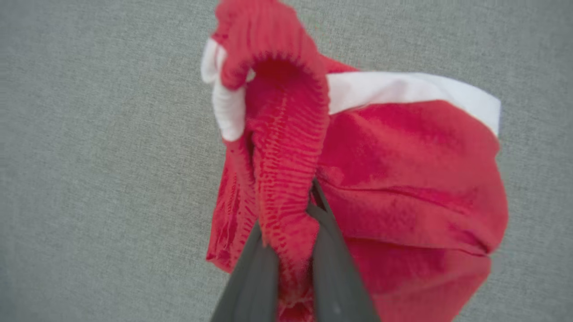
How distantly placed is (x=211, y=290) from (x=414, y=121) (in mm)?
183

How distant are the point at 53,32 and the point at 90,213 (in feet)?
0.531

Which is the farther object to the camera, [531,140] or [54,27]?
[54,27]

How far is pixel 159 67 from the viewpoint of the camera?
16.8cm

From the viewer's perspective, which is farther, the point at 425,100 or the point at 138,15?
the point at 138,15

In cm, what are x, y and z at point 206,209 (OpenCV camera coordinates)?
(-5.7, 3.6, 15.9)

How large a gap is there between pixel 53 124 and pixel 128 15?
110 mm

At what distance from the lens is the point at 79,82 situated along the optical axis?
0.174 metres

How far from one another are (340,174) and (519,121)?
0.436 feet

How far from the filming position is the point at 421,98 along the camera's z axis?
141 millimetres

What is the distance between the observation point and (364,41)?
0.516ft

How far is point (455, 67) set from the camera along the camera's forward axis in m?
0.152

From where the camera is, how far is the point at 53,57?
17.9cm

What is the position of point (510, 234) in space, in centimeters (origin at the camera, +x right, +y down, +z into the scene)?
(15.3, 5.1, 14.2)

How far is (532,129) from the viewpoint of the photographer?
0.146 metres

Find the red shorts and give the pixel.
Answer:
(403, 178)

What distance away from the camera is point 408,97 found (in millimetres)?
142

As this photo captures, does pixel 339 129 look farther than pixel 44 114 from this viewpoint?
No
